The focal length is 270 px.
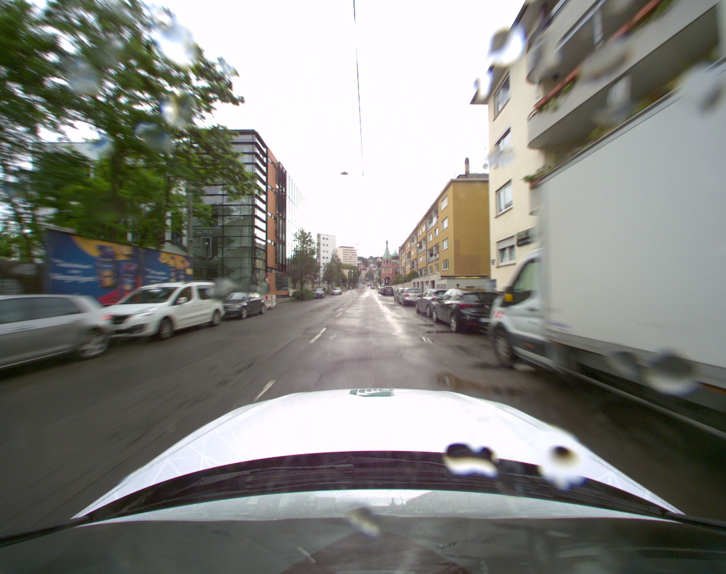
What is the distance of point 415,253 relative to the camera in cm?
6146

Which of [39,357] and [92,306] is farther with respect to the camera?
[92,306]

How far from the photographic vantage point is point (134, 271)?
12246 mm

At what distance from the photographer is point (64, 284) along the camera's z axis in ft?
30.9

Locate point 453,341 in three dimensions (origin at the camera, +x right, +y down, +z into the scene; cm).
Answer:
(235, 151, 742)

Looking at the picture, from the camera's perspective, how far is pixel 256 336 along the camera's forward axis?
27.1ft

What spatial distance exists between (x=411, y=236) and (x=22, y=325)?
65.3 m

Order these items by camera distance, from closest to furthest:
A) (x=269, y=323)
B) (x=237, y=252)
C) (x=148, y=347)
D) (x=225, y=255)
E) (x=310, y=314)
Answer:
(x=148, y=347) → (x=269, y=323) → (x=310, y=314) → (x=225, y=255) → (x=237, y=252)

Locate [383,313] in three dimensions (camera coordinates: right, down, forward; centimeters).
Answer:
(82, 152, 1477)

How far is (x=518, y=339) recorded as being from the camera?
466cm

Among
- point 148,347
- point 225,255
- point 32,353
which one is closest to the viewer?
point 32,353

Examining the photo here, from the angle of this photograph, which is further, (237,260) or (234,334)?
(237,260)

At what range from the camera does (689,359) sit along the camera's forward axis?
6.80ft

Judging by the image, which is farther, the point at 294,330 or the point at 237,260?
the point at 237,260

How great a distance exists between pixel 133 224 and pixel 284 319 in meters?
14.5

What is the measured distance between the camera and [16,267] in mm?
8232

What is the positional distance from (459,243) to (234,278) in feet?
84.6

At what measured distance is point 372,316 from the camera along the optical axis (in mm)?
13226

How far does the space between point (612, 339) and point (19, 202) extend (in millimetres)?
15987

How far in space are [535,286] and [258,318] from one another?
11.5 m

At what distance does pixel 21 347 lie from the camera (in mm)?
4691

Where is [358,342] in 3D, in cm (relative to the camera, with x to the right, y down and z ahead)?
(-24, 150, 721)

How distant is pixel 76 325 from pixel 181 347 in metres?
1.96
